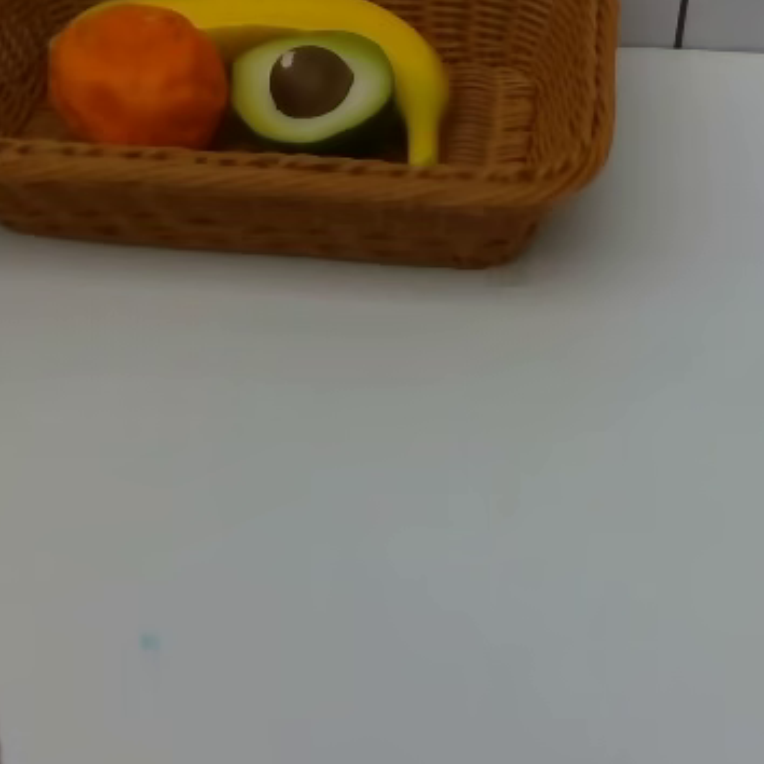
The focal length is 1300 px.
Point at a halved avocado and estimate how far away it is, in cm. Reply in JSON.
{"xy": [311, 93], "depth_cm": 55.6}
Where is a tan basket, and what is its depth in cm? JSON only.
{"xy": [514, 7], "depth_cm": 63.4}
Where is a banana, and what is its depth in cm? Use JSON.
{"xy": [240, 14], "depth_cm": 60.3}
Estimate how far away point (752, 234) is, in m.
0.580
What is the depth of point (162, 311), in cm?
54.5
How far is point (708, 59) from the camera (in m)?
0.677
